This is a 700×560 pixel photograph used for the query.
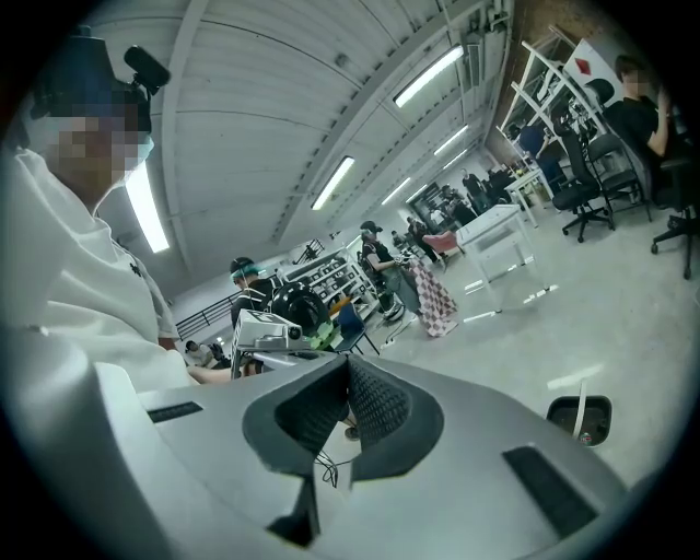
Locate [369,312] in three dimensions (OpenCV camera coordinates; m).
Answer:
(0.375, 0.709, 3.454)

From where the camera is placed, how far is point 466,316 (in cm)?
145.8

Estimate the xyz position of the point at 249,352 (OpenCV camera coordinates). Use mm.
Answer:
(-122, 89, 172)

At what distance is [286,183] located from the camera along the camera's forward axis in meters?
2.115

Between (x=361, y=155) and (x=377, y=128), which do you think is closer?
(x=377, y=128)

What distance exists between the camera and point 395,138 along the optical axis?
2.515 metres

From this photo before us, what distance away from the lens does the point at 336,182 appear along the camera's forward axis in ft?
7.416

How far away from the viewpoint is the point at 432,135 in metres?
2.899

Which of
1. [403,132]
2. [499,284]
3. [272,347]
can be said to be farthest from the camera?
[403,132]

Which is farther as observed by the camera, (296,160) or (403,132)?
(403,132)

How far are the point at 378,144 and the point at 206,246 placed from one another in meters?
3.334

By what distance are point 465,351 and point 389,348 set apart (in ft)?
3.171

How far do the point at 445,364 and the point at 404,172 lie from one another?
4.715 meters

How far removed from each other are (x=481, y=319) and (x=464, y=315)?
0.247 metres

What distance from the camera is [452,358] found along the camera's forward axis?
114.4cm

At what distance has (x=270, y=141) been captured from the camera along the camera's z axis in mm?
1395

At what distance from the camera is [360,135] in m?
2.043

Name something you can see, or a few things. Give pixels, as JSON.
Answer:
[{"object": "container", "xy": [580, 418]}]
